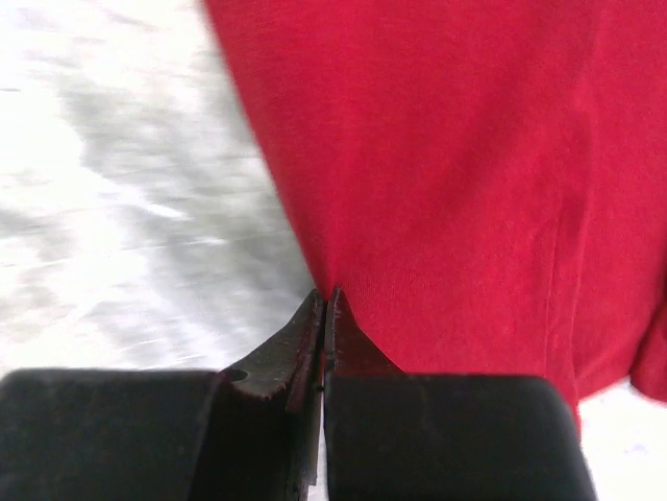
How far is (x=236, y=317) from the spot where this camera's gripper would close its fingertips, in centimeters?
3.4

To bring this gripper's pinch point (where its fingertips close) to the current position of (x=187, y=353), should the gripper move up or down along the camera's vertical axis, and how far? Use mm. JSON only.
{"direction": "down", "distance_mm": 20}

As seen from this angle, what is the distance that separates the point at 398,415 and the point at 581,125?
0.16 meters

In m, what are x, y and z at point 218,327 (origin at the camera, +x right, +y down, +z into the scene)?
(-0.045, 0.029, 0.149)

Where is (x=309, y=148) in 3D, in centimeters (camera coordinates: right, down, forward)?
(-1.0, -3.1, 12.6)

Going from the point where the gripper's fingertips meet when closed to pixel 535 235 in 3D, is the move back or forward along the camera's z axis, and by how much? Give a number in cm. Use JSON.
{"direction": "forward", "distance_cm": 2.0}

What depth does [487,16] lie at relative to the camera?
0.12 meters

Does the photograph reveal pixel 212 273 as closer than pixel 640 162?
Yes

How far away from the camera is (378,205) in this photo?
14.1 cm

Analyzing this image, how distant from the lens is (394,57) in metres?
0.12

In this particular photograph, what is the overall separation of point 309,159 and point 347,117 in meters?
0.02

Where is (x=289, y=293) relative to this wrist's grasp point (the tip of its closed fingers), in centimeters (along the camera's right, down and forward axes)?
(-1.4, -0.2, 0.2)

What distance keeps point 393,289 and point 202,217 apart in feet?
0.25

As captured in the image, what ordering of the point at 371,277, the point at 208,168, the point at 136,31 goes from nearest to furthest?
the point at 136,31 → the point at 208,168 → the point at 371,277

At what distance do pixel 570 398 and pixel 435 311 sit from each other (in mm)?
124

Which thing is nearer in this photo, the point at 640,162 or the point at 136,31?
the point at 136,31

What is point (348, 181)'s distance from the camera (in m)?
0.13

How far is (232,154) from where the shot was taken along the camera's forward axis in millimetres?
121

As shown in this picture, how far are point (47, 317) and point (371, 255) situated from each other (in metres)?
0.11

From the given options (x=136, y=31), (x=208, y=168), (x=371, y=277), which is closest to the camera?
(x=136, y=31)

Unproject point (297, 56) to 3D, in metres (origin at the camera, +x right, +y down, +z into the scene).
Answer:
(-0.012, -0.053, 0.113)

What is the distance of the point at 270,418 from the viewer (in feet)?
0.16

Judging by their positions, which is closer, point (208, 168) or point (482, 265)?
point (208, 168)

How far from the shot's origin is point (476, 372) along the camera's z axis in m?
0.20

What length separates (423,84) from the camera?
0.416 ft

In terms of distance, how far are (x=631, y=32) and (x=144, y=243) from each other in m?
0.17

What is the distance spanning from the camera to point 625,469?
324mm
